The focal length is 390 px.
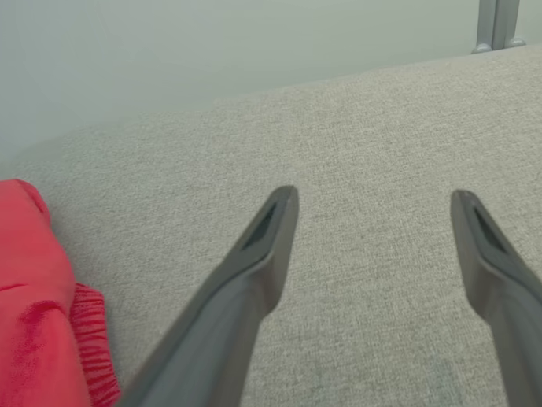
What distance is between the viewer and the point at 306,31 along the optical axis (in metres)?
0.595

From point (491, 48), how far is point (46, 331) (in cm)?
70.0

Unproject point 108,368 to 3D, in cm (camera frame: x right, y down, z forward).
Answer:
(-6.4, 6.6, 17.4)

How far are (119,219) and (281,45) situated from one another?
451mm

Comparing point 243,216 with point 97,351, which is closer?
point 97,351

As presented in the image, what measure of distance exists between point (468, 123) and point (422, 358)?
164 millimetres

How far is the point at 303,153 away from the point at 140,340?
0.141m

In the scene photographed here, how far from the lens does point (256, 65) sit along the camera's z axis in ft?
2.095

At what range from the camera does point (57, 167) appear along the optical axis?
34.2cm

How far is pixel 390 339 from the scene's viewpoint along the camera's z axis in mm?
153

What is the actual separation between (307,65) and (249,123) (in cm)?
36.7

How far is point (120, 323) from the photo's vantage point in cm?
20.1

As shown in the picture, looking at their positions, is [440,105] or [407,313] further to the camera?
[440,105]

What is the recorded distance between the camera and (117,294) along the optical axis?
0.215m

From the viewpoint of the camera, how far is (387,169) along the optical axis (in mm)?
223

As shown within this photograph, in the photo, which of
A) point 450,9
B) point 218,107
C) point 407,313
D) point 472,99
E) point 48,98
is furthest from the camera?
point 48,98

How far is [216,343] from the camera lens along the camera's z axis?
6.9cm

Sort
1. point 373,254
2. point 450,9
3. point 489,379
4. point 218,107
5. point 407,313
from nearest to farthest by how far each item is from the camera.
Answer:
point 489,379 → point 407,313 → point 373,254 → point 218,107 → point 450,9

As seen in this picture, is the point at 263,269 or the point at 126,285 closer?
the point at 263,269

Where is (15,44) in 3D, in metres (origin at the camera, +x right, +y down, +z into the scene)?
(-0.374, -0.237, 0.638)

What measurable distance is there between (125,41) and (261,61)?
0.202 metres

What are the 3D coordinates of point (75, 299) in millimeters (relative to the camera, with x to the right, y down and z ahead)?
(-85, 42, 194)

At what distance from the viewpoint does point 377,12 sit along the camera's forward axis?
22.30 inches
